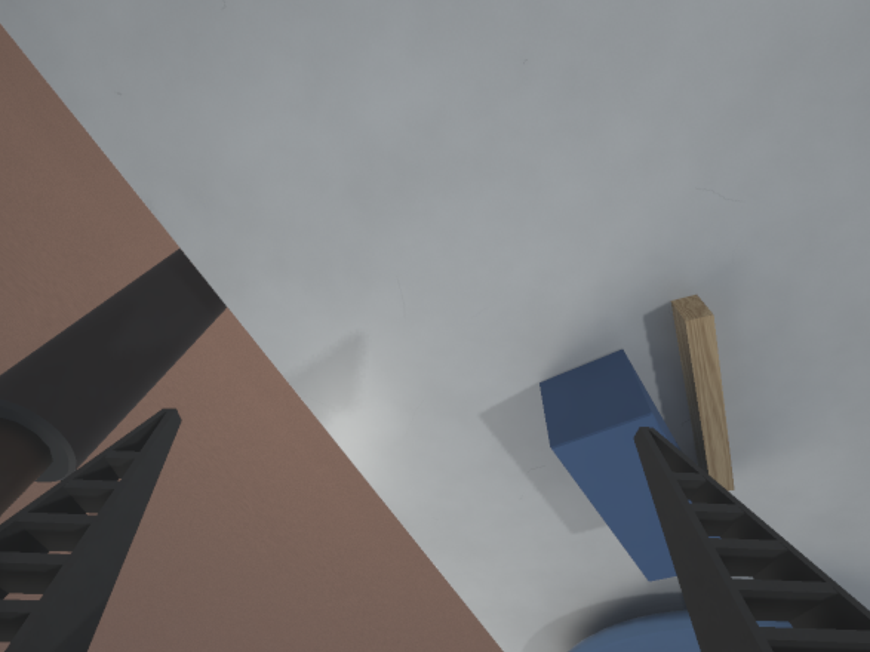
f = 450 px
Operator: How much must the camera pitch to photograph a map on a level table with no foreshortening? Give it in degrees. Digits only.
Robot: 34
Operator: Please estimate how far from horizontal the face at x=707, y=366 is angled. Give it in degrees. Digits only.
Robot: 0
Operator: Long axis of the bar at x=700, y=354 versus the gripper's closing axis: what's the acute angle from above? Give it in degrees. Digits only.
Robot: 66
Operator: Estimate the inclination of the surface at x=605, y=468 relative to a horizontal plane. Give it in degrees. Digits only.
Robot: 0
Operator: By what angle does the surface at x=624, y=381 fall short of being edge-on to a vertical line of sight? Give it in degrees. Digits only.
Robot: 0
